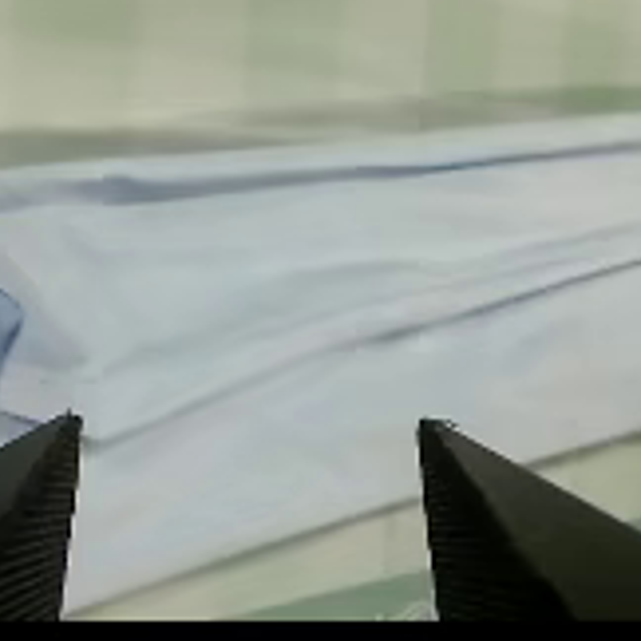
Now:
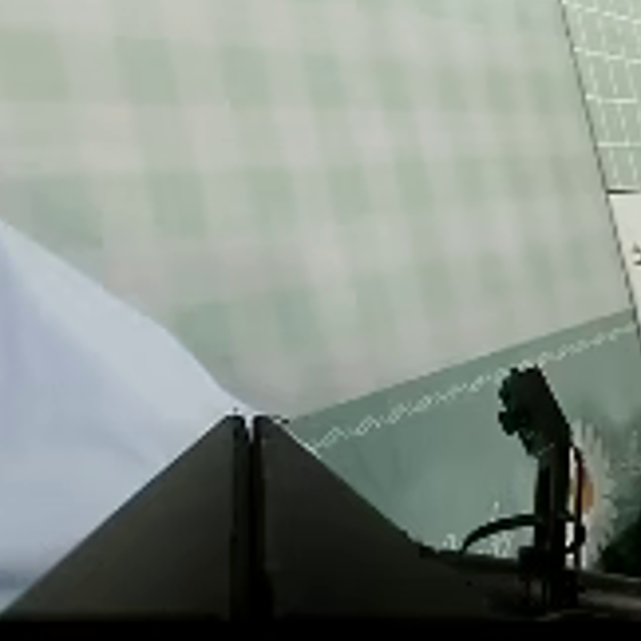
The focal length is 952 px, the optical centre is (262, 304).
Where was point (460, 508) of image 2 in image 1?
out of view
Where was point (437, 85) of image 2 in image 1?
out of view
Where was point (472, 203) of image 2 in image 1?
out of view
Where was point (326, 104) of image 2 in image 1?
out of view
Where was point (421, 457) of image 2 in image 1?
out of view
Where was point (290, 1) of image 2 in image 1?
out of view
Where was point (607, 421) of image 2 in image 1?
out of view
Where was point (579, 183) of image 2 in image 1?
out of view
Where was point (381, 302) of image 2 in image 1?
out of view
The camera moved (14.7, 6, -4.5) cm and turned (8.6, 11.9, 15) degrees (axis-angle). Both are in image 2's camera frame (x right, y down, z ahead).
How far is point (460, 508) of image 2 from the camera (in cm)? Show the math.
In image 1: out of view, so can't triangulate
Estimated depth ≈ 66.7 cm
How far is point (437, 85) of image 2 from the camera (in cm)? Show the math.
In image 1: out of view, so can't triangulate
Estimated depth ≈ 74.7 cm
